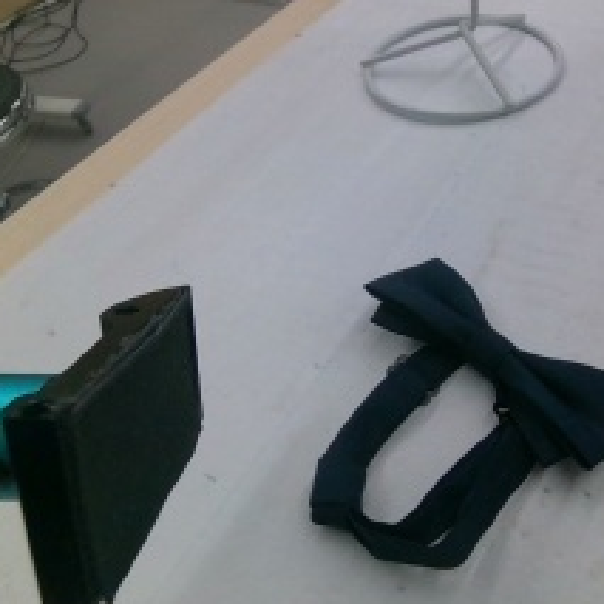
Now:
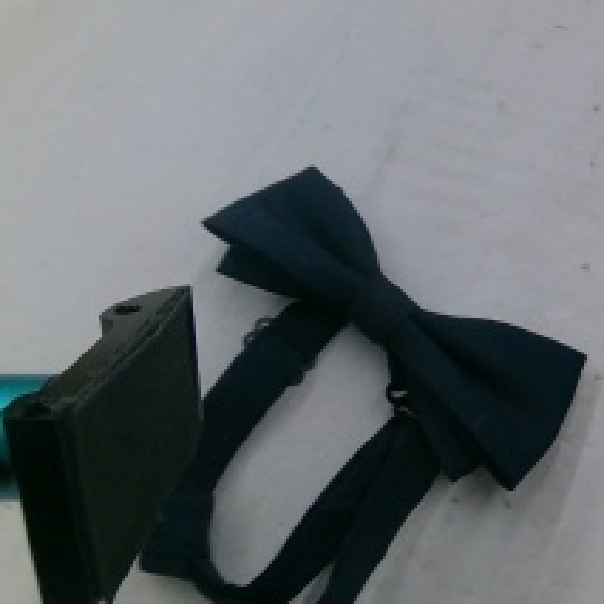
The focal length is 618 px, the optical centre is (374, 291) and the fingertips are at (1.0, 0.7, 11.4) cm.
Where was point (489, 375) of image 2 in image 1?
[571, 397]
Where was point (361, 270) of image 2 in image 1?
[474, 321]
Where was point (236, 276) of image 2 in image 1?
[383, 325]
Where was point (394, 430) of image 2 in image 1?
[500, 432]
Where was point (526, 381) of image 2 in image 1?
[598, 402]
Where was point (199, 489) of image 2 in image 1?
[358, 465]
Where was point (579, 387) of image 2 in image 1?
out of view
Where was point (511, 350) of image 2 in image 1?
[588, 380]
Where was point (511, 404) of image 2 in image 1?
[588, 416]
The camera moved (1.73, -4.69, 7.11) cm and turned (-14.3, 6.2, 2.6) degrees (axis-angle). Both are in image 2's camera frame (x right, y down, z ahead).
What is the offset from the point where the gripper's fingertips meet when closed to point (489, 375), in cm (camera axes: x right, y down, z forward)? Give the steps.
Same point in image 1: (571, 397)
Lens distortion: small
Corrected for the turn = (571, 397) rotated by (14.3, -6.2, -2.6) degrees = (499, 234)
Disparity in y = 234 − 375 = -141 px
Pixels from centre = 234 − 291 = -57 px
Depth = (focal length × move down − pixels from centre × move ahead) / disparity = (618 × (-4.69) − (-57) × 7.11) / (-141) = (-2898.42 − (-405.27)) / (-141) = -2493.15 / (-141) = 17.7 cm
Right of the camera = (x − centre x) × depth / focal length = (489 − 374) × 17.7 / 618 = 3.3 cm
Down from the camera = (y − centre y) × depth / focal length = (375 − 291) × 17.7 / 618 = 2.4 cm
Offset = (right, down, depth) − fingertips = (3.3, 2.4, 17.7) − (1.0, 0.7, 11.4) = (2.3, 1.7, 6.3) cm
If I closed now, would that point be between the fingertips? no
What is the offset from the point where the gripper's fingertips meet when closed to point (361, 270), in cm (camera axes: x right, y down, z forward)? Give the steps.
Same point in image 1: (474, 321)
Lens distortion: small
Corrected for the turn = (474, 321) rotated by (14.3, -6.2, -2.6) degrees = (405, 162)
Disparity in y = 162 − 270 = -108 px
Pixels from centre = 162 − 291 = -129 px
Depth = (focal length × move down − pixels from centre × move ahead) / disparity = (618 × (-4.69) − (-129) × 7.11) / (-108) = (-2898.42 − (-917.19)) / (-108) = -1981.23 / (-108) = 18.3 cm
Right of the camera = (x − centre x) × depth / focal length = (361 − 374) × 18.3 / 618 = -0.4 cm
Down from the camera = (y − centre y) × depth / focal length = (270 − 291) × 18.3 / 618 = -0.6 cm
Offset = (right, down, depth) − fingertips = (-0.4, -0.6, 18.3) − (1.0, 0.7, 11.4) = (-1.4, -1.3, 6.9) cm
If I closed now, would that point be between the fingertips? no
